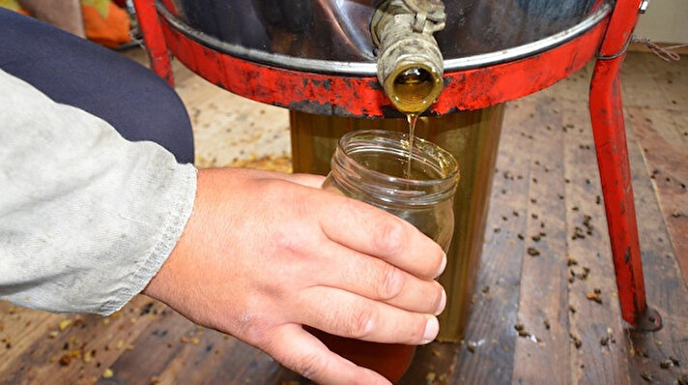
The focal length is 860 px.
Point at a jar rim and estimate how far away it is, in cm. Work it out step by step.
Position in the image: (392, 182)
Endpoints: (332, 157), (457, 181)
Span in pixels = sqrt((457 - 332)^2 + (181 - 157)^2) = 127 px
Real span: about 8.2 cm
Distance = focal length * real span / span in pixels = 860 * 8.2 / 127 = 55.5 cm
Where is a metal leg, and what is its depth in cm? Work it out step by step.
Position in the image: (617, 187)
Endpoints: (602, 61), (637, 326)
Span in pixels = sqrt((637 - 602)^2 + (326 - 61)^2) = 267 px
Real span: about 26.4 cm
Distance = focal length * real span / span in pixels = 860 * 26.4 / 267 = 85.0 cm
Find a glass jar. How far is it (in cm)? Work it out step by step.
Position in the image: (396, 196)
Endpoints: (379, 372), (400, 133)
Span in pixels = sqrt((400 - 379)^2 + (372 - 133)^2) = 240 px
Real span: about 16.3 cm
Distance = focal length * real span / span in pixels = 860 * 16.3 / 240 = 58.4 cm
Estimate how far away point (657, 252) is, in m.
1.052
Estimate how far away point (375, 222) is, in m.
0.498
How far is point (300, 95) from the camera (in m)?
0.643
